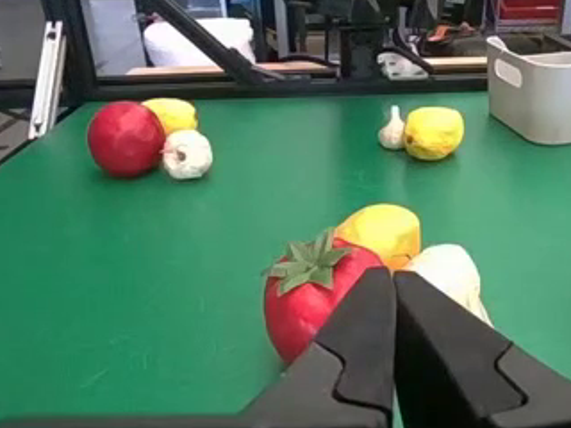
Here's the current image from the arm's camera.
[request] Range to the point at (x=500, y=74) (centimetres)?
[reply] 57.9 centimetres
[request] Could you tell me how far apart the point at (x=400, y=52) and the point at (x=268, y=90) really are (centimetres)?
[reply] 17.4 centimetres
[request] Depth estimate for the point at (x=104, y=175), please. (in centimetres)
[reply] 55.1 centimetres
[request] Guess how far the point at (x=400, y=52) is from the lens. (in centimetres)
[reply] 71.9 centimetres
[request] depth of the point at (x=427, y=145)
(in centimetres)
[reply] 51.1 centimetres
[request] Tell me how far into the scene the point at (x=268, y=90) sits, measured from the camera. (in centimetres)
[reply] 73.1 centimetres
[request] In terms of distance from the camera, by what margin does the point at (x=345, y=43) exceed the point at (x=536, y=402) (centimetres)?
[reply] 64.7 centimetres
